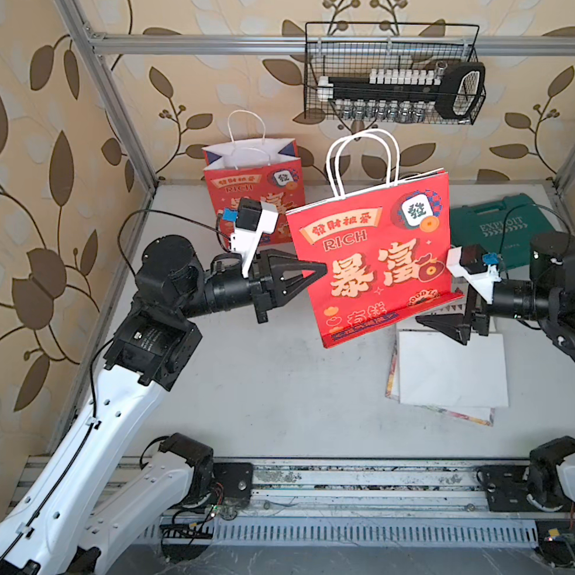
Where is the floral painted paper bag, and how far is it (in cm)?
(483, 415), 83.0 cm
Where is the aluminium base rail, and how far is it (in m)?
(464, 502), 0.746 m
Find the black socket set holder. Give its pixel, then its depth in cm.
(457, 90), 85.3 cm
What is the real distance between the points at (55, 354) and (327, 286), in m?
0.632
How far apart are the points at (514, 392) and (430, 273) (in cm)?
42.3
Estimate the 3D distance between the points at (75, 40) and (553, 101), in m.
1.101
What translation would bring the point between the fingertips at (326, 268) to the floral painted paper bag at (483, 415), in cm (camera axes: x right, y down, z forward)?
30.1, 30.8, 25.3
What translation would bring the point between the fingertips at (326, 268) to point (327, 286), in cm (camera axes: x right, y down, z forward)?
0.2, 2.6, 1.2
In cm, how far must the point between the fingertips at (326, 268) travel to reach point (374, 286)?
8.4
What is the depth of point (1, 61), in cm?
72.2
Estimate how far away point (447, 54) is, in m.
0.928
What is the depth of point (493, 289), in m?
0.612
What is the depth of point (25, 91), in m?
0.780
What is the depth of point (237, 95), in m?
1.046
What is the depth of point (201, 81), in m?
1.015
